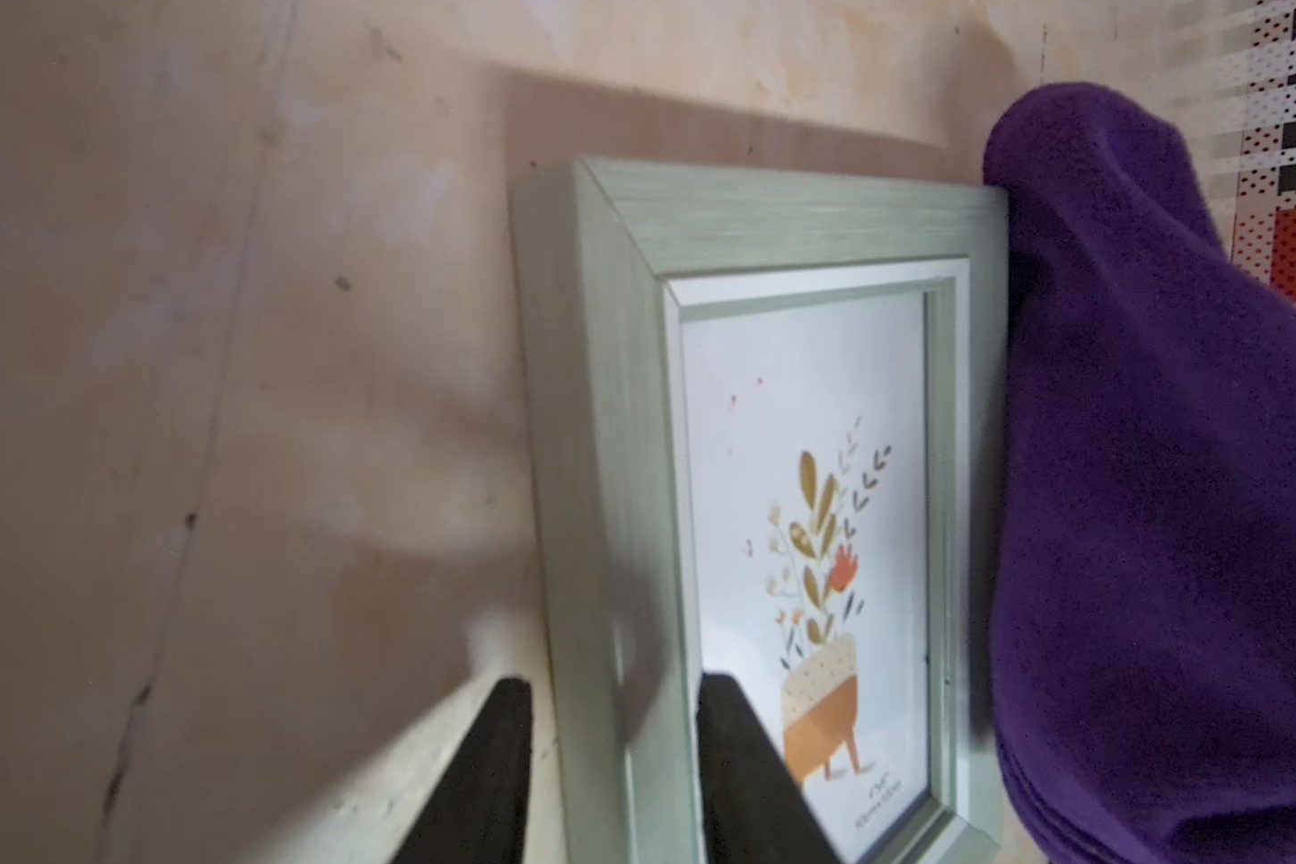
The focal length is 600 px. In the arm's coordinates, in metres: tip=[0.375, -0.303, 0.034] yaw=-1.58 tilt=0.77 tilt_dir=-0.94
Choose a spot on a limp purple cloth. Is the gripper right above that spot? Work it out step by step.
Limp purple cloth: at (1233, 539)
Where the gripper would land: (607, 707)
Error right in the picture: about 0.136 m
Error up in the picture: about 0.011 m
Picture right, in the arm's axes = (cos(yaw), sin(yaw)) = (cos(-1.58), sin(-1.58)) = (-0.009, -1.000)
Picture up, in the arm's axes = (-sin(yaw), cos(yaw)) = (1.000, -0.009)
Move = error right * picture right + error up * picture up = 0.136 * (-0.009, -1.000) + 0.011 * (1.000, -0.009) = (0.010, -0.136) m
New position = tip + move = (0.375, -0.303) + (0.010, -0.136) = (0.385, -0.439) m
Length of the move = sqrt(0.010^2 + (-0.136)^2) = 0.136 m
Lined up (within 0.02 m)? 0.136 >= 0.02, so no
